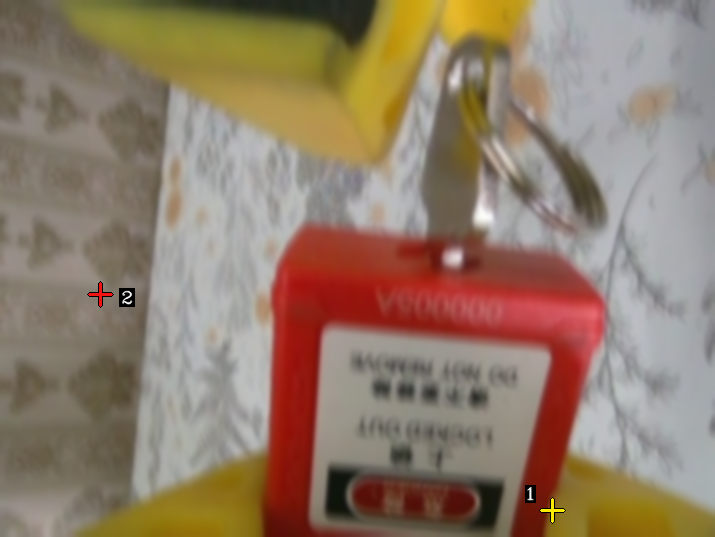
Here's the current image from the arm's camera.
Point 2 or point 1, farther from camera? Point 2
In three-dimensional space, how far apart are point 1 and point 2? 62.0 cm
